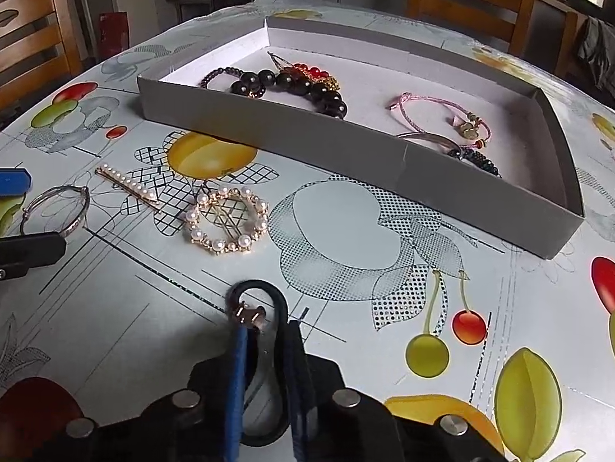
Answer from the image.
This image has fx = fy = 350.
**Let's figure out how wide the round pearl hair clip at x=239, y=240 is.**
roughly 40 millimetres

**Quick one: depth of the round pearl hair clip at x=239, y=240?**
Close to 156 millimetres.

